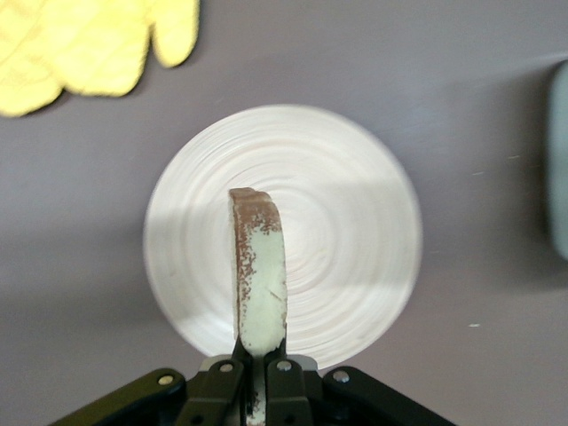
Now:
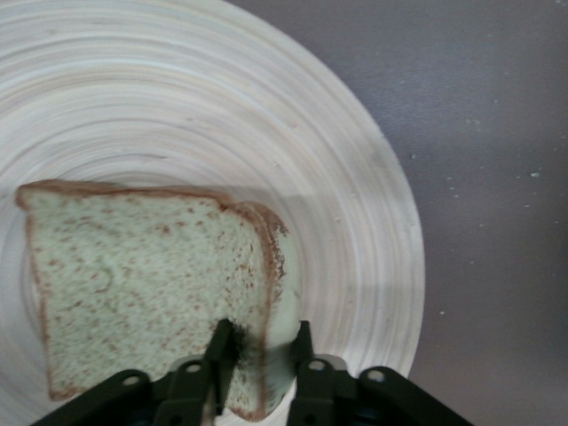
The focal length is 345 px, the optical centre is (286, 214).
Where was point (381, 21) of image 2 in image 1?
[389, 104]
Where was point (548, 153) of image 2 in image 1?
[483, 161]
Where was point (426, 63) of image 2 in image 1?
[413, 122]
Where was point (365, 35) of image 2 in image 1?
[382, 111]
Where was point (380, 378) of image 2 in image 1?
on the gripper
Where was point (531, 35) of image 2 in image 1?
[466, 104]
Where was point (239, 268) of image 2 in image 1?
moved
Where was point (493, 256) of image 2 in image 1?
[458, 218]
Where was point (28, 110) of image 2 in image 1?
[237, 160]
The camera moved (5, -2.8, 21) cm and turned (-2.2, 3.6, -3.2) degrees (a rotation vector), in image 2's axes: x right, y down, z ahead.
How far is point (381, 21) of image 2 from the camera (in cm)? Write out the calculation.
Same point in image 1: (389, 104)
Lens distortion: small
With the camera's turn undone = (389, 104) rotated by (2.2, -3.6, 3.2) degrees = (373, 97)
Parallax in y = 97 - 21 = 76 px
Pixels from centre = 97 - 214 = -117 px
Depth = (focal length * move down - pixels from centre * move ahead) / parallax = (345 * (-2.8) - (-117) * 21) / 76 = (-966 - (-2457)) / 76 = 1491 / 76 = 19.6 cm
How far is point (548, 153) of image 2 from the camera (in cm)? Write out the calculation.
Same point in image 1: (483, 161)
Lens distortion: small
With the camera's turn undone = (483, 161) rotated by (2.2, -3.6, 3.2) degrees = (459, 160)
Parallax in x = 459 - 548 = -89 px
Pixels from centre = 459 - 286 = 173 px
Depth = (focal length * move right - pixels from centre * move ahead) / parallax = (345 * 5 - 173 * 21) / (-89) = (1725 - 3633) / (-89) = -1908 / (-89) = 21.4 cm
